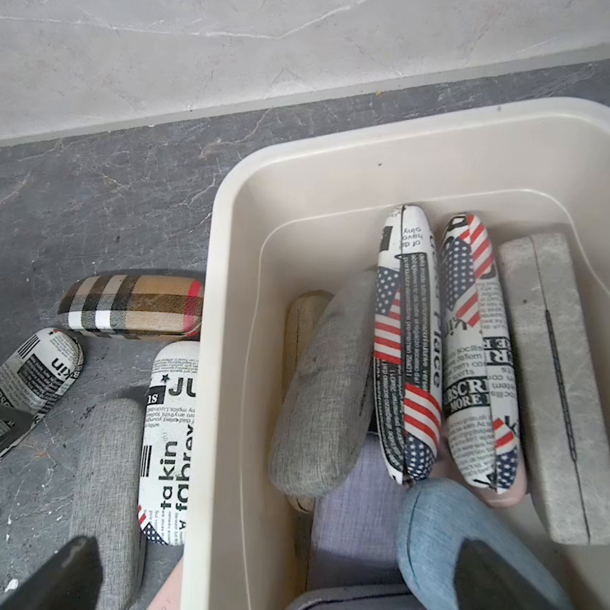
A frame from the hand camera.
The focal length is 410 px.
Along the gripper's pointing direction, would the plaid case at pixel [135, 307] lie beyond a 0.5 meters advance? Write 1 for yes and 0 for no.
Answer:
0
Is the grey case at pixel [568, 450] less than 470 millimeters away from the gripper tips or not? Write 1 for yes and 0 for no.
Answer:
1
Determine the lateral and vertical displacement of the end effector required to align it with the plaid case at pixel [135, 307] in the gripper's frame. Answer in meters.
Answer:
0.147 meters to the left and 0.079 meters down
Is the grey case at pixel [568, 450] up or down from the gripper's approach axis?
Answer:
down
